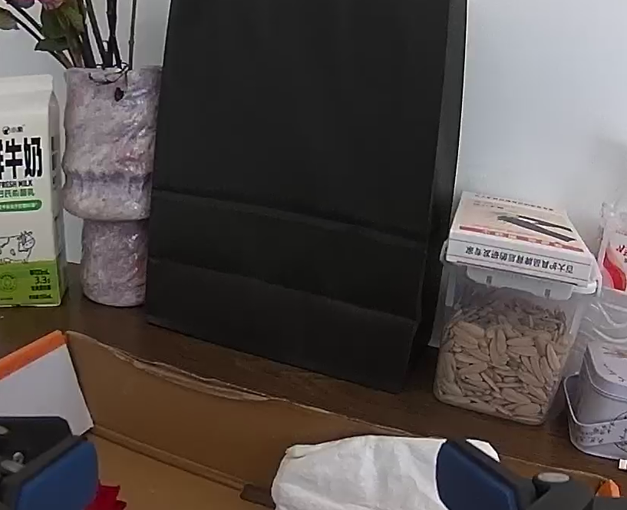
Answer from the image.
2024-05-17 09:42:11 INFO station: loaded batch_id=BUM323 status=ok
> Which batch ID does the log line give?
The batch ID is BUM323.
> Which would the camera see as farther away: the point at 148,117 or the paper wad near 367,491?
The point at 148,117.
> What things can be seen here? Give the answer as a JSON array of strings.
["milk carton", "mottled vase with flowers", "black paper bag", "clear container of seeds", "small white box", "patterned tin", "open cardboard box", "white crumpled item", "red item", "gripper fingers"]
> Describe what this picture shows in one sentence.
A gripper reaches over an open cardboard box holding a white crumpled item, with a milk carton, a vase, a black paper bag and a tub of seeds lined up behind it on a dark wooden surface.
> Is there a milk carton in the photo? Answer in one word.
Yes
